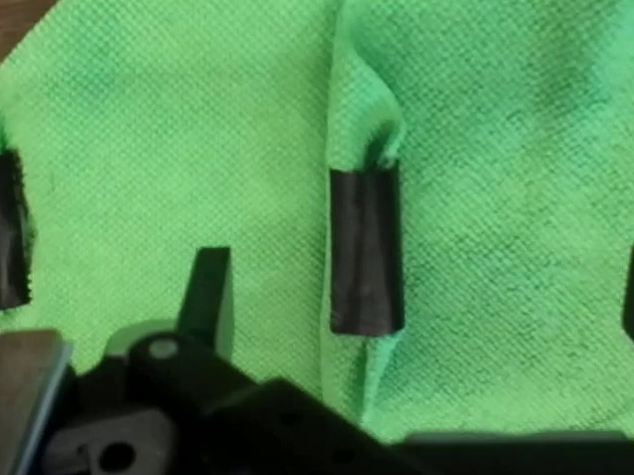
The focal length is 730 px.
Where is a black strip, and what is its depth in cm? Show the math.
Location: (369, 315)
Edge pixels: (365, 171), (368, 336)
Size in pixels = sqrt((368 - 365)**2 + (336 - 171)**2) = 165 px
Real size ~ 4.8 cm
Depth = focal length * real size / size in pixels = 730 * 4.8 / 165 = 21.2 cm
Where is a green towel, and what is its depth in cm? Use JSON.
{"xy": [523, 41], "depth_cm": 19.2}
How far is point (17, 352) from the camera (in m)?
0.109
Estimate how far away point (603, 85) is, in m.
0.195
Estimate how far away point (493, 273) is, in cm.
21.7
